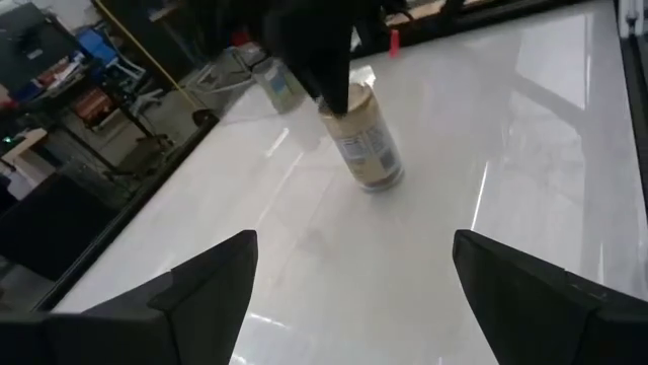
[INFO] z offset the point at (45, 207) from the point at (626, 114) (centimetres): 192.1
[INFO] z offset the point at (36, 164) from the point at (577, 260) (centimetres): 254.5
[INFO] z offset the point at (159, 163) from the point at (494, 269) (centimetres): 311.0
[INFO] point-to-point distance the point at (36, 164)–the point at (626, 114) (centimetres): 371.3
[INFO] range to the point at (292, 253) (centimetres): 36.7
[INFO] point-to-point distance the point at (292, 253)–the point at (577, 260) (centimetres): 25.8
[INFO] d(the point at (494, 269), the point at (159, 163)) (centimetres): 354.4
